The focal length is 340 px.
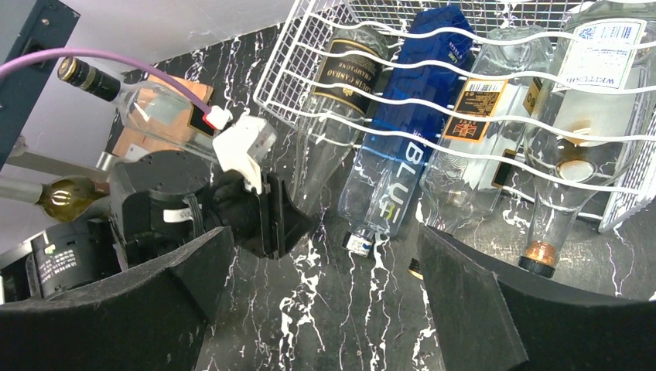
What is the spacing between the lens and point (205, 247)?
11.6 cm

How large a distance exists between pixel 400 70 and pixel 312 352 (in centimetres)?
37.2

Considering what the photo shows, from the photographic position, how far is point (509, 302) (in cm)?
7.4

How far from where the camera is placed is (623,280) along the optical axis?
316mm

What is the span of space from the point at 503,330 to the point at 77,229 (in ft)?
1.017

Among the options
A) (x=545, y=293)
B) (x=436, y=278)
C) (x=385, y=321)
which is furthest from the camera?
(x=385, y=321)

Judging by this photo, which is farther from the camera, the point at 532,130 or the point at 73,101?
the point at 73,101

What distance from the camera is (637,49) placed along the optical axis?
273 mm

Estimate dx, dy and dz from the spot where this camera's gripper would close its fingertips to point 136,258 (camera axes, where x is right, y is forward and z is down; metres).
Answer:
(-0.147, 0.110, 0.035)

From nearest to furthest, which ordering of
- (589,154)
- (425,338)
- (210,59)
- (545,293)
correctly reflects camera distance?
(545,293) < (589,154) < (425,338) < (210,59)

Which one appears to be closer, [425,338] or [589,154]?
[589,154]

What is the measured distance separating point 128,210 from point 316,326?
0.971 ft

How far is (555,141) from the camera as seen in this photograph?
1.152 feet

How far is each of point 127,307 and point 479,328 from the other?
86 millimetres

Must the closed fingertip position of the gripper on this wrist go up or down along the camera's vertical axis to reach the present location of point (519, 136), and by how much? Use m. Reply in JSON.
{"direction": "up", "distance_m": 0.072}

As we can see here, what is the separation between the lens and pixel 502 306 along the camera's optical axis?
7.7 centimetres

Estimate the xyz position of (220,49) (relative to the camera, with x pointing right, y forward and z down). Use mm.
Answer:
(-226, 695, -290)

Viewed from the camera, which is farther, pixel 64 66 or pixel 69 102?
pixel 69 102

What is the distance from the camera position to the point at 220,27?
661mm

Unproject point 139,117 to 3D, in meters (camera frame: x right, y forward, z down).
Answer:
(-0.231, 0.407, -0.088)

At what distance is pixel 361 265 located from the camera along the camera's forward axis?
439mm

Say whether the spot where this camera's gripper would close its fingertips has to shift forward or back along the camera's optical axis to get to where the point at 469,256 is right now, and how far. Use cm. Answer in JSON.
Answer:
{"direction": "back", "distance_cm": 4.8}

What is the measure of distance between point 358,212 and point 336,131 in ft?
0.378

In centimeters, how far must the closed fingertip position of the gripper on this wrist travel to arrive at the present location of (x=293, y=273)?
35.1

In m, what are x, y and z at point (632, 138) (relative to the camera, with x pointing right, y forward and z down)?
(0.225, 0.246, -0.037)

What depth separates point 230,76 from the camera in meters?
0.657

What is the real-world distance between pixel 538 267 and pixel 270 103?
0.331 meters
